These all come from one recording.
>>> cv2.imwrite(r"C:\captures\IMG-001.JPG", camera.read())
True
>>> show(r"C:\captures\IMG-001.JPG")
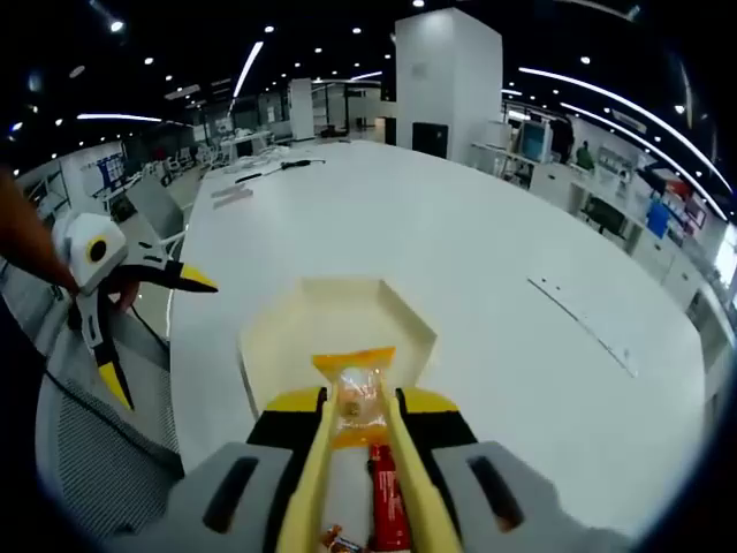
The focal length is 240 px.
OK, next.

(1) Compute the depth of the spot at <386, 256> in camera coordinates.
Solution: 42.3 cm
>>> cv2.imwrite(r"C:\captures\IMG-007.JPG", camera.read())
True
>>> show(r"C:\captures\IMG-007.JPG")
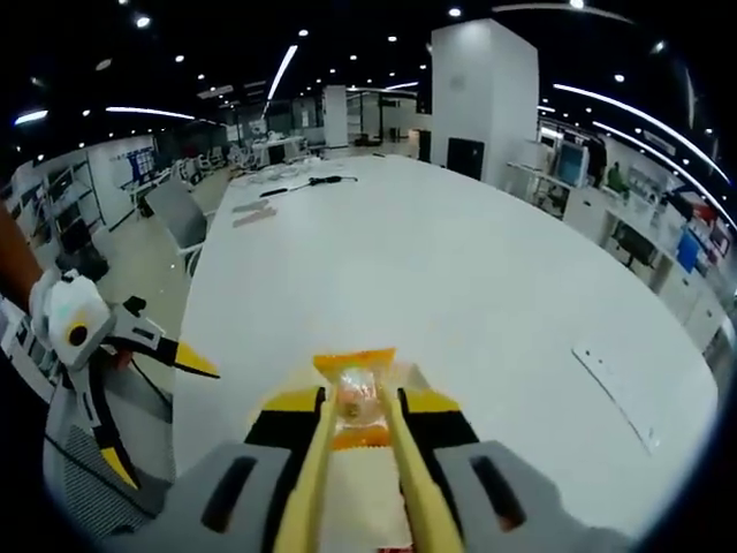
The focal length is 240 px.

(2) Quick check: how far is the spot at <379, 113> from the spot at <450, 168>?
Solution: 440.3 cm
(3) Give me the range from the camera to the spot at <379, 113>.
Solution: 532.7 cm
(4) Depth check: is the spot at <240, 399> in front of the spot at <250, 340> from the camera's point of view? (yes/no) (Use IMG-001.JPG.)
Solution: yes
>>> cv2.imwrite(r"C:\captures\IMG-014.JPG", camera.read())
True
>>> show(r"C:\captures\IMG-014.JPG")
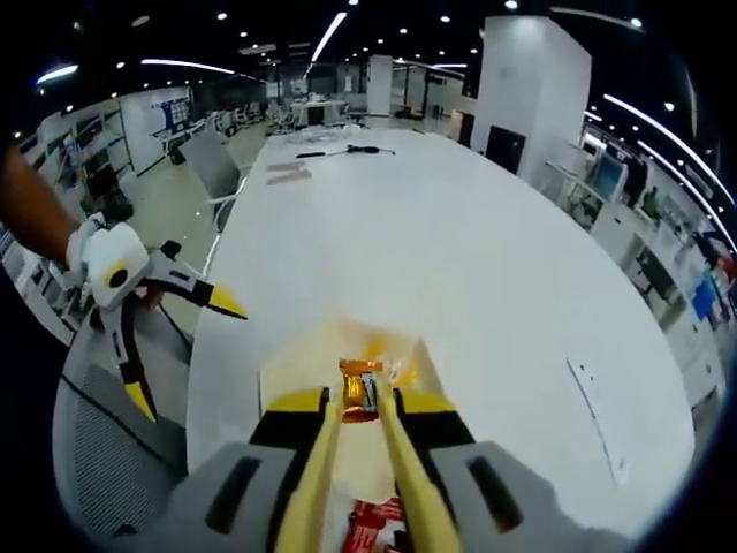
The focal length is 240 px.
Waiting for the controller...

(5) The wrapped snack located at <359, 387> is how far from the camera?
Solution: 12.8 cm
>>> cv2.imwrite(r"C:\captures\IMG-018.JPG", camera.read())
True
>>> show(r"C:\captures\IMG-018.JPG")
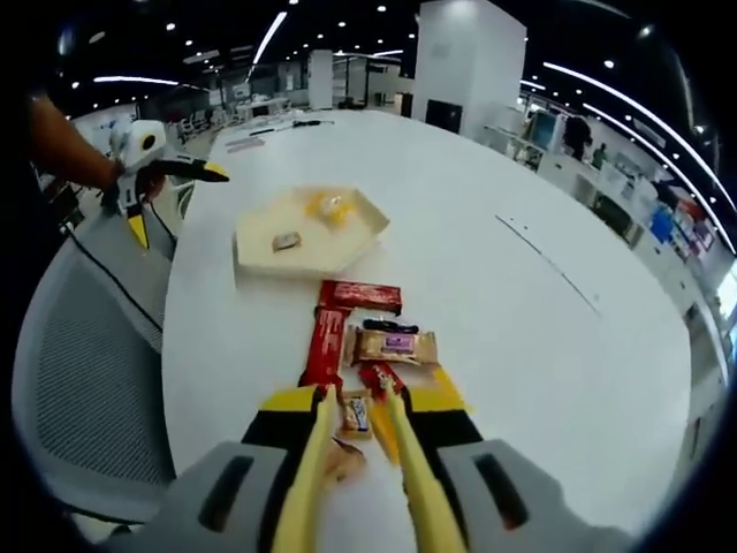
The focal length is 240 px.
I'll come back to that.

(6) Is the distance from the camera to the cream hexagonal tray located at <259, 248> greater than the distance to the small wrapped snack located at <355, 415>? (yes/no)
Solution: yes
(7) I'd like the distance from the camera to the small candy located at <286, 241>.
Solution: 30.8 cm
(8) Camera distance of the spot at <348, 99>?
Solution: 503.9 cm
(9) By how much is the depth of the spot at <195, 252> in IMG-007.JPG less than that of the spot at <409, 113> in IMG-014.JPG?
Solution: 398.2 cm
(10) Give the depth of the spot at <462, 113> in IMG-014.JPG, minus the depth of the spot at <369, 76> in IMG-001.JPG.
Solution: -210.1 cm
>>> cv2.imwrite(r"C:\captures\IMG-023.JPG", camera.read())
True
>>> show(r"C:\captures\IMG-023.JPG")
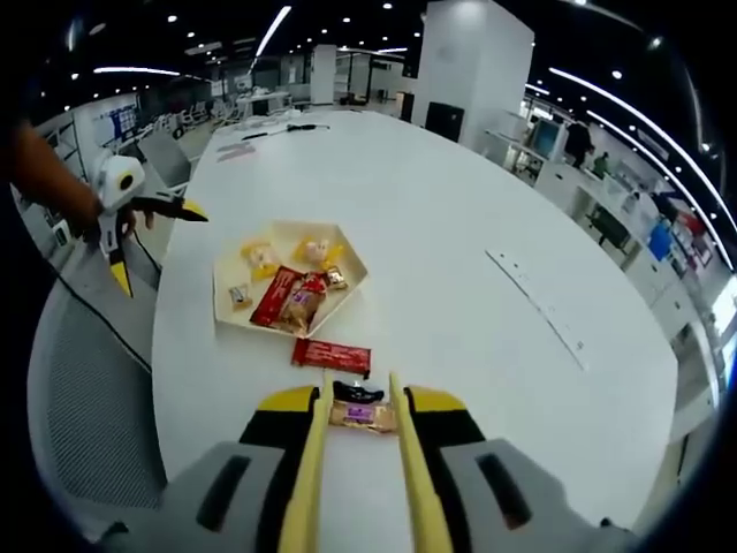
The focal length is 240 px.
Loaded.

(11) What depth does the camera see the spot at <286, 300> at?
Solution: 28.8 cm
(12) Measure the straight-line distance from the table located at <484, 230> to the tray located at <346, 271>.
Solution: 33.1 cm
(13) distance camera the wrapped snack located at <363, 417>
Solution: 19.9 cm
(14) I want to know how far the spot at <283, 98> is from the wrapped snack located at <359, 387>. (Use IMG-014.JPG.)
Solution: 681.3 cm
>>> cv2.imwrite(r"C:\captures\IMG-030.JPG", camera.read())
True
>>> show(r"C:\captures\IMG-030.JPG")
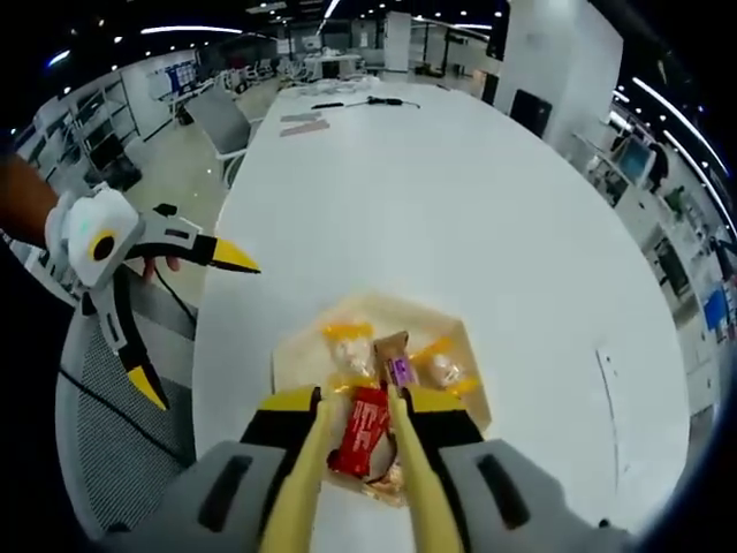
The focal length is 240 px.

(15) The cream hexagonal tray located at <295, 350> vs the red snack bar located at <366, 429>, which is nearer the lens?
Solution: the red snack bar
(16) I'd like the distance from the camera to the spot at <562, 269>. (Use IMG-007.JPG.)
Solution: 44.7 cm
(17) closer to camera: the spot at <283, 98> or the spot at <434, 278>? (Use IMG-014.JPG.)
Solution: the spot at <434, 278>
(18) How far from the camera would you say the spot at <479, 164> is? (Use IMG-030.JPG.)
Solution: 50.5 cm
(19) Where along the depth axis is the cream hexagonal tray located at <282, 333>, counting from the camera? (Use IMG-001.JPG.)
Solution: 28.6 cm
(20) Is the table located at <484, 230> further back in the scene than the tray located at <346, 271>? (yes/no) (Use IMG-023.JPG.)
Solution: yes
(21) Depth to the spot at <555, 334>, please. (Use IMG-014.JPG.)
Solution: 32.3 cm
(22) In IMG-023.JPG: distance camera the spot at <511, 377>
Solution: 25.2 cm
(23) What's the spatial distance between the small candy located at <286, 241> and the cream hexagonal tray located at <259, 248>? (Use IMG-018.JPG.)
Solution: 4.0 cm
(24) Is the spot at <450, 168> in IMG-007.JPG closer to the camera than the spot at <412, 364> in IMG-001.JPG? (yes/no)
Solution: no
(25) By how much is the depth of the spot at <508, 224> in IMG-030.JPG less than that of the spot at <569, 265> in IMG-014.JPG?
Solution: 8.3 cm
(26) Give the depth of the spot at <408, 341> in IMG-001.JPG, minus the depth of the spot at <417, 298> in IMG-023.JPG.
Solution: -5.7 cm
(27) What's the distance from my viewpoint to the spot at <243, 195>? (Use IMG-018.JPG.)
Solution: 43.6 cm
